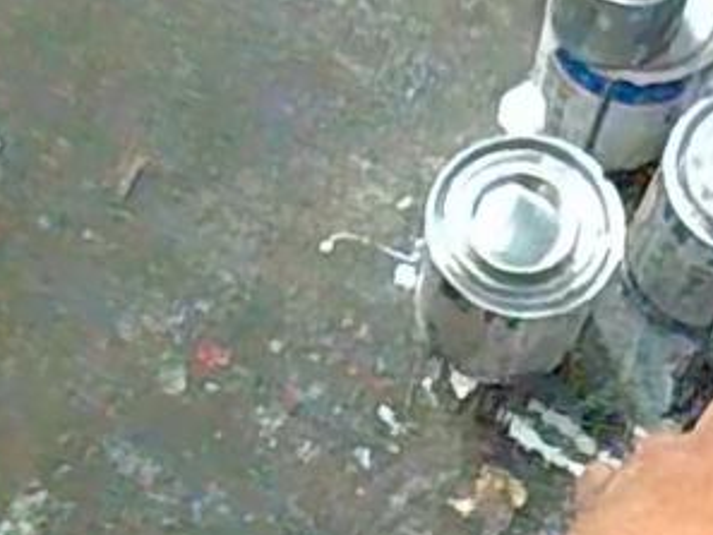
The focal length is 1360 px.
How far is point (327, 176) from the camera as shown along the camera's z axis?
2.932ft

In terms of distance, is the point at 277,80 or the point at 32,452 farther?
the point at 277,80

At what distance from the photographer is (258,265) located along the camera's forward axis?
2.862ft

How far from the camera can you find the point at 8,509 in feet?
2.664

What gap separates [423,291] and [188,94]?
20.8 centimetres

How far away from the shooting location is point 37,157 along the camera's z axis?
0.896 m

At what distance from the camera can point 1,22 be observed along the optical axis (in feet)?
3.049

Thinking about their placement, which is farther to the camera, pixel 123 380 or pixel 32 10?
pixel 32 10

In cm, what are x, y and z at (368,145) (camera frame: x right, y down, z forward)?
(0.8, -8.0, 89.9)

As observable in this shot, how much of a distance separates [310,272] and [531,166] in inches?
7.36

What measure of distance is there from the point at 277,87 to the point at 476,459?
0.282m

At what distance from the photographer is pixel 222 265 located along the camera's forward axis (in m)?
0.871

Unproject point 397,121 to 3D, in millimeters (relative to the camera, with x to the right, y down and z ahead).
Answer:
(27, -96, 906)

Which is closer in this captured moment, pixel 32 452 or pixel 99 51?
pixel 32 452

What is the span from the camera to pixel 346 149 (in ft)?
2.947

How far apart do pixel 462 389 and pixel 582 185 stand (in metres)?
0.168

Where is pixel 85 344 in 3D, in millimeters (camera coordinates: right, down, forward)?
(-170, 48, 851)

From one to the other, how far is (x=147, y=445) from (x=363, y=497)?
5.40 inches

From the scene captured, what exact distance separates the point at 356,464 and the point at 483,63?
0.947 feet

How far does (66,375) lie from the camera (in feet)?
2.773

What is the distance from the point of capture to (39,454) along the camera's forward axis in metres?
0.827
